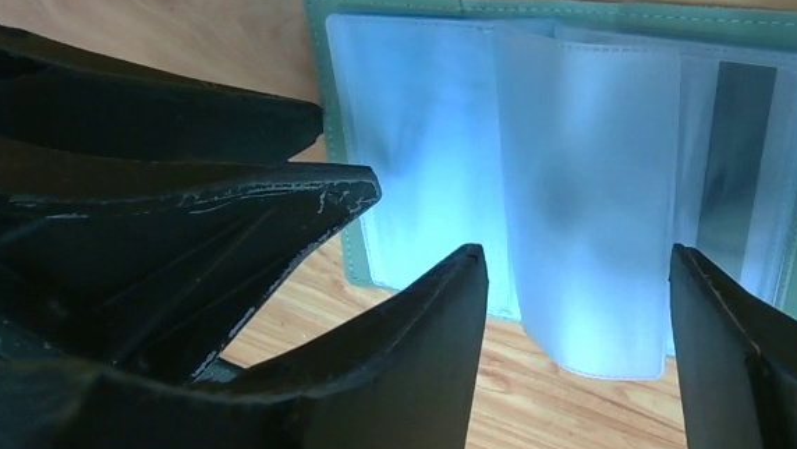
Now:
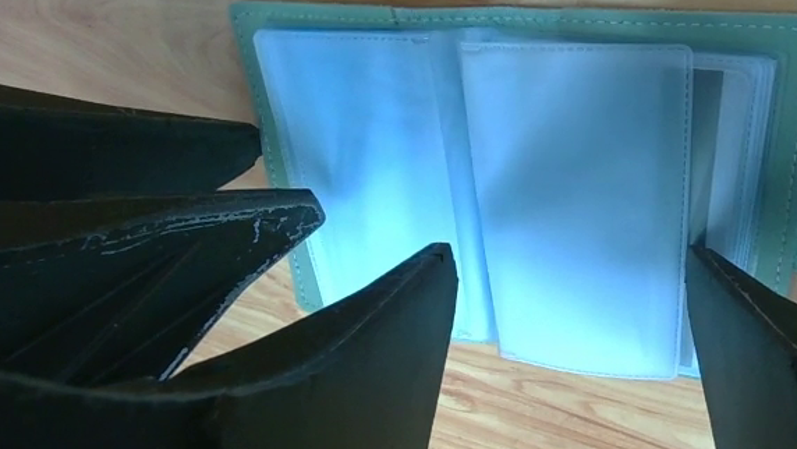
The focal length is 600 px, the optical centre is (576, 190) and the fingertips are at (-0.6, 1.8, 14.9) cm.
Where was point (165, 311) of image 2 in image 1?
[237, 271]
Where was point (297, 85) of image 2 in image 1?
[363, 67]
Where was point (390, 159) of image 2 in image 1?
[449, 141]
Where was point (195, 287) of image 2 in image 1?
[265, 251]
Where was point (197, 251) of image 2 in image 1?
[269, 217]
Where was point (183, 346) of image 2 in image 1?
[250, 305]
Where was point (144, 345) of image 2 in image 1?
[218, 301]
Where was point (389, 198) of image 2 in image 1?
[444, 179]
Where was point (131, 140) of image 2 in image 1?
[213, 111]
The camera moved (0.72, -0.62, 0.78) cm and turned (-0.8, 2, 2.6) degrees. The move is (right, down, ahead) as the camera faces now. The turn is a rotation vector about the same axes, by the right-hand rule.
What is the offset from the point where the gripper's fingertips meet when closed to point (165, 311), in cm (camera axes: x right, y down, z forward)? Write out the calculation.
In image 1: (237, 271)
Lens distortion: small
Without the rotation = (237, 271) rotated by (0.8, -2, -2.6) degrees = (213, 280)
Shift in x = 213 - 165 = 48 px
Pixels from centre = 213 - 576 = -363 px
Depth = (focal length * move right - pixels from centre * move ahead) / shift = (600 * 0.72 - (-363) * 0.78) / 48 = (432 - (-283.14)) / 48 = 715.14 / 48 = 14.9 cm
Right of the camera: about -10.4 cm
Down from the camera: about 3.0 cm
From the fingertips = (right, down, depth) - fingertips = (-10.4, 3.0, 14.9) - (-0.6, 1.8, 14.9) = (-9.8, 1.2, 0.0) cm
If I closed now, would that point be between the fingertips? no
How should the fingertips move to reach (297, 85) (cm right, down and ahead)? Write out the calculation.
In image 1: (363, 67)
Lens distortion: small
Without the rotation = (363, 67) rotated by (0.8, -2, -2.6) degrees = (333, 67)
Shift in x = 333 - 297 = 36 px
Pixels from centre = 333 - 576 = -243 px
Depth = (focal length * move right - pixels from centre * move ahead) / shift = (600 * 0.72 - (-243) * 0.78) / 36 = (432 - (-189.54)) / 36 = 621.54 / 36 = 17.3 cm
Right of the camera = (x - centre x) * depth / focal length = (297 - 576) * 17.3 / 600 = -8.0 cm
Down from the camera = (y - centre y) * depth / focal length = (85 - 190) * 17.3 / 600 = -3.0 cm
From the fingertips = (right, down, depth) - fingertips = (-8.0, -3.0, 17.3) - (-0.6, 1.8, 14.9) = (-7.4, -4.8, 2.4) cm
If I closed now, would that point be between the fingertips? no
